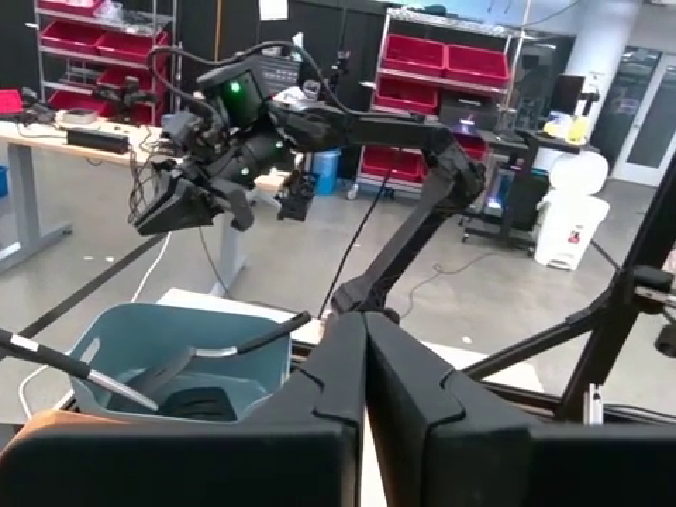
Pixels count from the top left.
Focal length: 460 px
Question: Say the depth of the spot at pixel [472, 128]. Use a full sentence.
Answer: In this image, the depth of the spot at pixel [472, 128] is roughly 4.030 m.

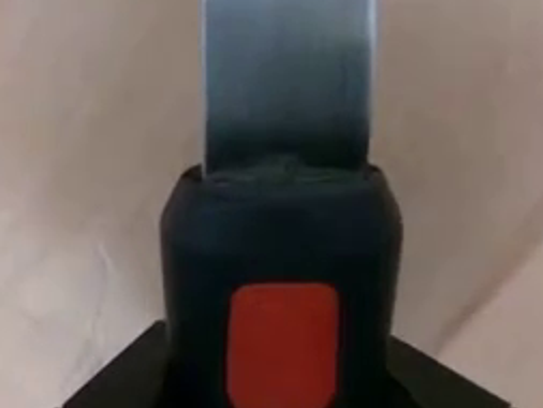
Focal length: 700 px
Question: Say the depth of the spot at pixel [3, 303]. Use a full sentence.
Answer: In this image, the depth of the spot at pixel [3, 303] is roughly 0.108 m.

